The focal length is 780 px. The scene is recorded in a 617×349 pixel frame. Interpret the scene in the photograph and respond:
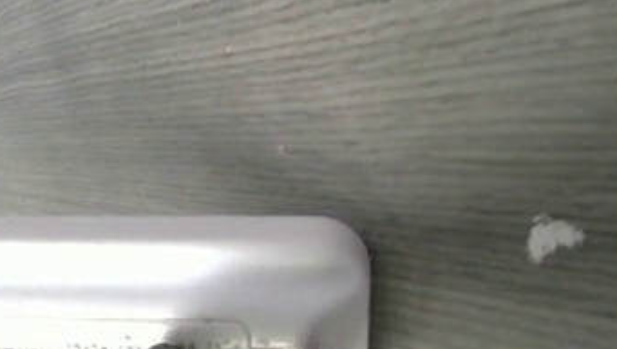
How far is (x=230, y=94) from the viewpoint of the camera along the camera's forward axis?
0.570 ft

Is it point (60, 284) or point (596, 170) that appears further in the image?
point (60, 284)

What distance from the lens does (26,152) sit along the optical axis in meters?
0.29

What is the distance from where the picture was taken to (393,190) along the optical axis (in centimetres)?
14.4

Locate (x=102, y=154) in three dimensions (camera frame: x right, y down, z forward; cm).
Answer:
(-6.3, -0.6, 23.5)

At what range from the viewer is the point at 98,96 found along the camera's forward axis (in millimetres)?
224

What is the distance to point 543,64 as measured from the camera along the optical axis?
0.11 metres

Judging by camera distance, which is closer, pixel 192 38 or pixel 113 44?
pixel 192 38

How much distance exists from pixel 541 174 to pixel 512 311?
0.03 meters

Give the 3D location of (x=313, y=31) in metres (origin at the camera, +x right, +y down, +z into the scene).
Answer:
(0.001, -0.025, 0.147)

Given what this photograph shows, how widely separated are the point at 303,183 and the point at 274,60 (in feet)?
0.08

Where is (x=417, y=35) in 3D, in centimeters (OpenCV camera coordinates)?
(1.7, -2.2, 12.9)

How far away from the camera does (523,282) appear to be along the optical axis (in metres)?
0.13

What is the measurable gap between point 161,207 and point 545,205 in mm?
125

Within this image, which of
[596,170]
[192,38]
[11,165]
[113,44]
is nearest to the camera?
[596,170]

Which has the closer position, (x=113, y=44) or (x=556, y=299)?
(x=556, y=299)

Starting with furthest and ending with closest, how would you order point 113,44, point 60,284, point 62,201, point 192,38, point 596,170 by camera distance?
point 62,201
point 113,44
point 192,38
point 60,284
point 596,170

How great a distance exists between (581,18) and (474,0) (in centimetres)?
1.7

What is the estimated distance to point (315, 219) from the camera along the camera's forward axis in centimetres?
15.2

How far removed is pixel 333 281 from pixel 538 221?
39 mm

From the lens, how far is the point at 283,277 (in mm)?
143

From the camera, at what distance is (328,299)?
0.470 ft
